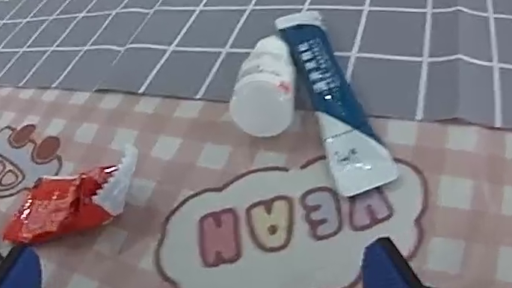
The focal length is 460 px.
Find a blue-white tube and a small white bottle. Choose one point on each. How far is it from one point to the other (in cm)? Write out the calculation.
Blue-white tube: at (359, 158), depth ≈ 16.0 cm
Small white bottle: at (263, 94), depth ≈ 17.3 cm
Difference in the image plane ≈ 4.1 cm
Depth difference = 17.3 - 16.0 = 1.3 cm
Total distance = √(difference in the image plane² + depth difference²) = √(4.1² + 1.3²) = 4.3 cm
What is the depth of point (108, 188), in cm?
16.9
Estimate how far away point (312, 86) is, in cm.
18.4
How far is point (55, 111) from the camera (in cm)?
25.1
